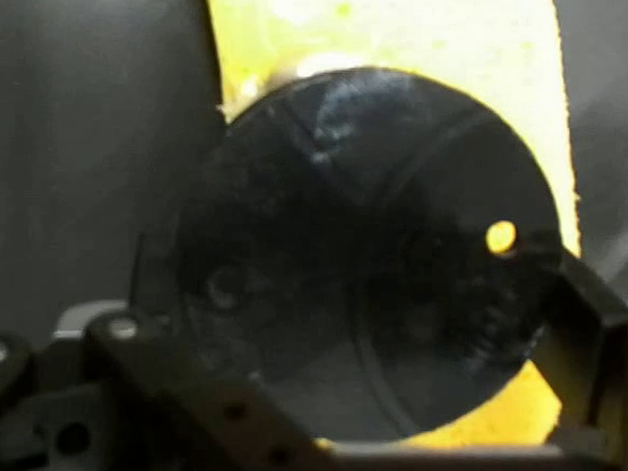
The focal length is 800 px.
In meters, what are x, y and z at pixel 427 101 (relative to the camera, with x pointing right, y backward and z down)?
(0.019, -0.140, -0.023)

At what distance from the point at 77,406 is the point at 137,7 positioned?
0.135 meters

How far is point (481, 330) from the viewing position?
5.94 inches

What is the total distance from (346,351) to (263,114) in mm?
45

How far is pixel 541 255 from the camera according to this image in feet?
0.501

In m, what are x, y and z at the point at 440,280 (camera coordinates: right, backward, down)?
(0.022, -0.147, 0.008)

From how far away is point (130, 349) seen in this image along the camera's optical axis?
11.3 cm

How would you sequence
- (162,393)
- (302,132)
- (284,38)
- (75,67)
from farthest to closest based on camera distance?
(75,67), (284,38), (302,132), (162,393)

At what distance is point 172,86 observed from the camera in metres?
0.220

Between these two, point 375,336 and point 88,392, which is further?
point 375,336

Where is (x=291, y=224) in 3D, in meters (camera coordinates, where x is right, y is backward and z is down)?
(-0.004, -0.141, -0.002)

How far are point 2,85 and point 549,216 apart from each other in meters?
0.147

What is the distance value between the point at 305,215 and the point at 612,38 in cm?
14.0

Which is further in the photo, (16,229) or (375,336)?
(16,229)

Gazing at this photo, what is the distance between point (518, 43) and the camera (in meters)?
0.171

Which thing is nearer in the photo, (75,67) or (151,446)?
(151,446)

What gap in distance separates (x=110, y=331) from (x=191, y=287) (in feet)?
0.087

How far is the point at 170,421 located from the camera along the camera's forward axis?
0.093 metres

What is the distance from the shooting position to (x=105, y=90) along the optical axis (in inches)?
8.52

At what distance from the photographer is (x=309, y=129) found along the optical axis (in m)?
0.138

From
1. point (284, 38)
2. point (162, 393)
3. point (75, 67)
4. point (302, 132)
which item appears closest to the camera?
point (162, 393)

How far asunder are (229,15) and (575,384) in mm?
96

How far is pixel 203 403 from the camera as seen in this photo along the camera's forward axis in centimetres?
9.6
